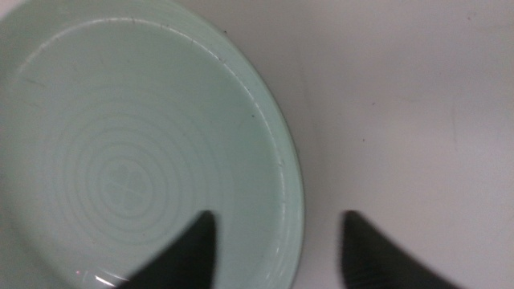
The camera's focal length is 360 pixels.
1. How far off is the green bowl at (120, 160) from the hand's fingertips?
10.4 cm.
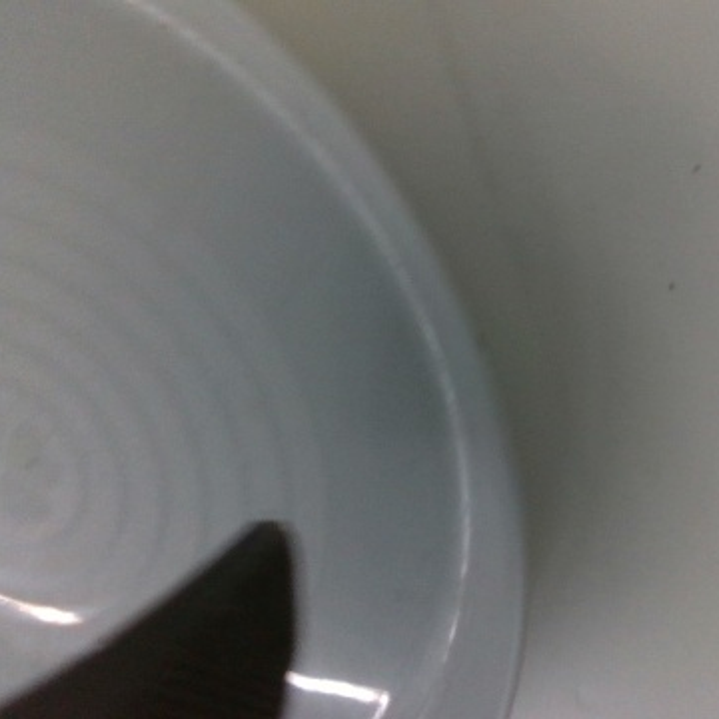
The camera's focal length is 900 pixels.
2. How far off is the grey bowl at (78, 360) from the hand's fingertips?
8.4 cm.
